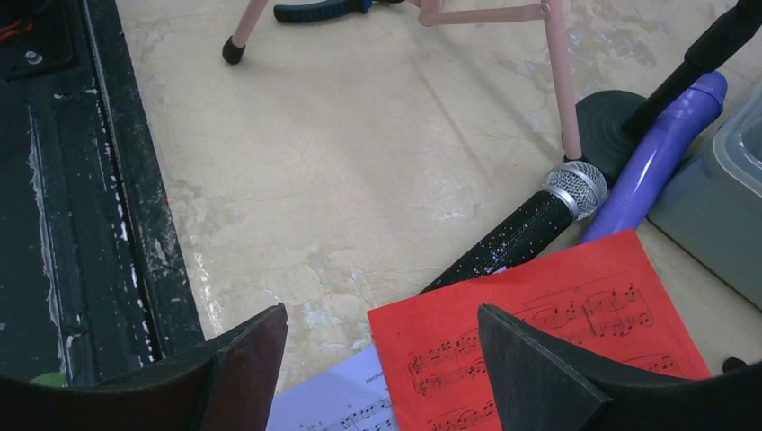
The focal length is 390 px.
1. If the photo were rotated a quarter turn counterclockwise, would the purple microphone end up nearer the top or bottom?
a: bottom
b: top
b
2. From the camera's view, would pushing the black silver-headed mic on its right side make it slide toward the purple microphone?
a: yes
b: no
b
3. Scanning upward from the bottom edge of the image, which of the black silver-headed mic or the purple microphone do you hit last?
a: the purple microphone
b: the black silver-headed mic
a
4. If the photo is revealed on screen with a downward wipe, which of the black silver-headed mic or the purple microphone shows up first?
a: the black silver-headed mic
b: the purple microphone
b
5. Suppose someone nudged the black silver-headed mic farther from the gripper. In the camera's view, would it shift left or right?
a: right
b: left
a
